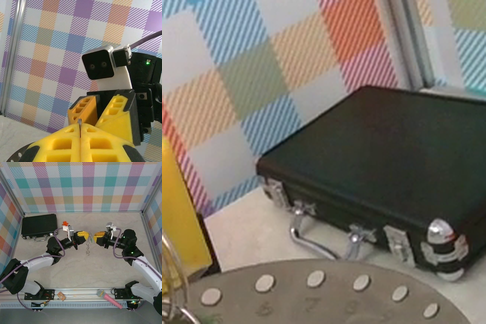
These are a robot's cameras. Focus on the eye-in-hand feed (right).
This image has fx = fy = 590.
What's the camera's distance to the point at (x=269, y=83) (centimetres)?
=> It's roughly 83.9cm from the lens.
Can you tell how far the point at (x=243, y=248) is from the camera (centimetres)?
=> Roughly 68.8cm from the viewpoint.
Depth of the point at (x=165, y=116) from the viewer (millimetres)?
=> Looks like 767mm.
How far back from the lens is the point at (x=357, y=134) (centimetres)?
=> About 70.5cm from the camera.
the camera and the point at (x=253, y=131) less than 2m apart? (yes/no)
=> Yes
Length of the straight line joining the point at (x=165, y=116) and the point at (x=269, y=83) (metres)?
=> Estimated: 0.160m.
